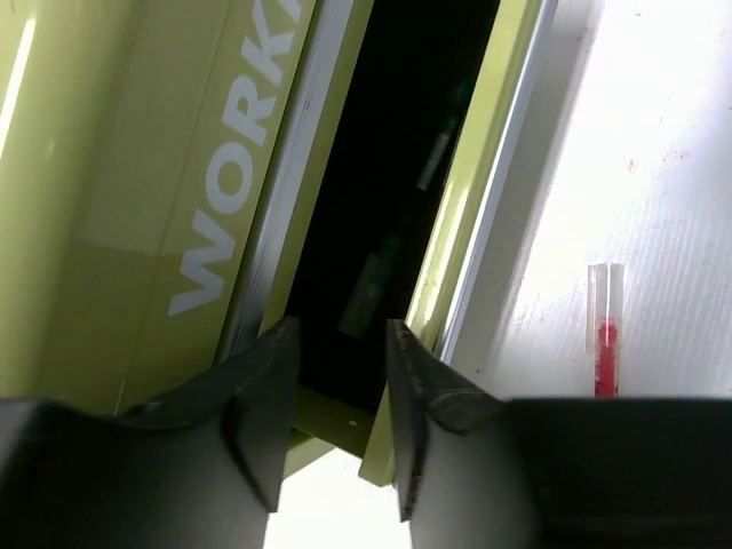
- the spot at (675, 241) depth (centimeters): 21.0
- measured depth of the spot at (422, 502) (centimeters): 6.6
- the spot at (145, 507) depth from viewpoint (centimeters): 5.2
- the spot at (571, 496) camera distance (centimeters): 3.0
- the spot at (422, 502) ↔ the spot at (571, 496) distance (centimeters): 4.1
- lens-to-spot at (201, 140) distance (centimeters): 10.1
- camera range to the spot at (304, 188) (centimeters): 15.6
